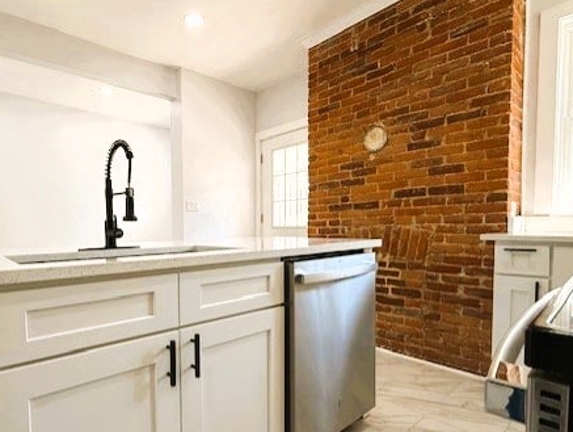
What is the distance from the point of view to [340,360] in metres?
1.66

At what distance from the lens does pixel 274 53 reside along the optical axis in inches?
160

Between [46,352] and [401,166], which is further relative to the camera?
[401,166]

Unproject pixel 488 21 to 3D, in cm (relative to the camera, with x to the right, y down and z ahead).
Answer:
(124, -120, 273)

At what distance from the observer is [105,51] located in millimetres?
3673

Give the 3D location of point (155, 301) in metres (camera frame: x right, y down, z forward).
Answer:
(-0.37, 0.24, 1.02)

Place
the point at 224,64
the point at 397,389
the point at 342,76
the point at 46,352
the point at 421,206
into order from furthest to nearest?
the point at 224,64 → the point at 342,76 → the point at 421,206 → the point at 397,389 → the point at 46,352

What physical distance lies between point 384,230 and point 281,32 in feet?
6.60

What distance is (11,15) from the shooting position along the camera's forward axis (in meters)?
3.02

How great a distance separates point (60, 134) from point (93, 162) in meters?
0.53

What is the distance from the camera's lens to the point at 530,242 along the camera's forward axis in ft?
7.71

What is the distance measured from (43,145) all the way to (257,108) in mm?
2803

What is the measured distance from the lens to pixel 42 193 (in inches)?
185

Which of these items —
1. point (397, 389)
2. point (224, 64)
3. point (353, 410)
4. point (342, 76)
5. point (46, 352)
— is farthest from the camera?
point (224, 64)

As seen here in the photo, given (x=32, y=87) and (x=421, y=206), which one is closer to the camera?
(x=421, y=206)

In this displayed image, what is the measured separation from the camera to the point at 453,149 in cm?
283

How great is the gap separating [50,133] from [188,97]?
6.72ft

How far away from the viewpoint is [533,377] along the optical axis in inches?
20.2

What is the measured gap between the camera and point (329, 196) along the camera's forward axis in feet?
11.7

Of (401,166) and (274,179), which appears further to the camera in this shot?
(274,179)

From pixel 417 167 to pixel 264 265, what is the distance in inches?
77.6

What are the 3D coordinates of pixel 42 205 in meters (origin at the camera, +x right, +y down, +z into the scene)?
(-3.17, -0.14, 4.69)

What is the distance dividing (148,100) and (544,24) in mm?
3976
